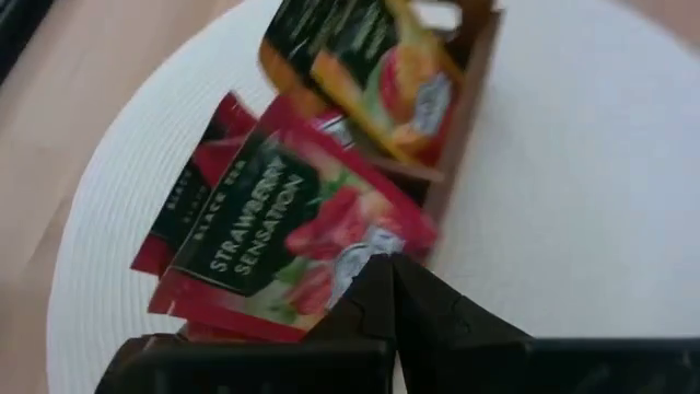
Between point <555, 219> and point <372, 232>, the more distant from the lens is point <555, 219>.
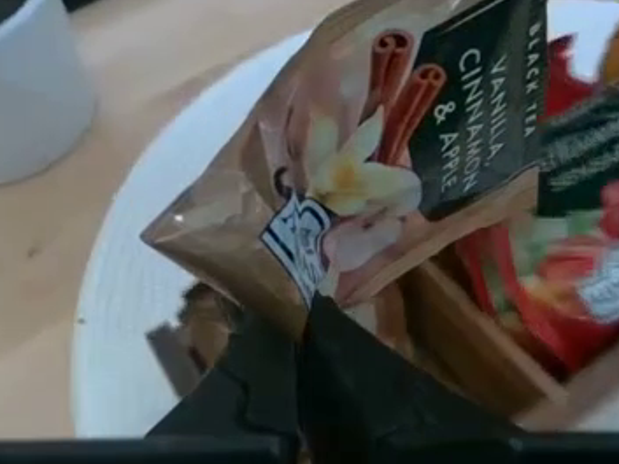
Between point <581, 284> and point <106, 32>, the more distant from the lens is point <106, 32>.
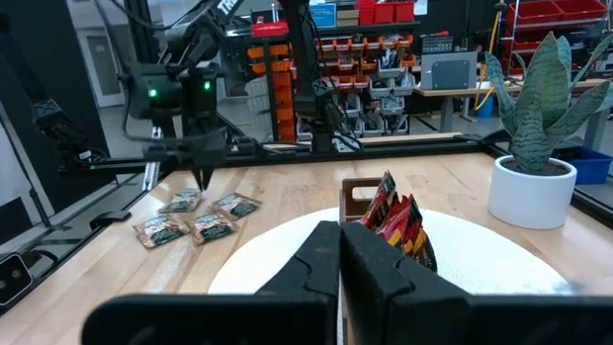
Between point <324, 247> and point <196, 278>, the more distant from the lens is point <196, 278>.
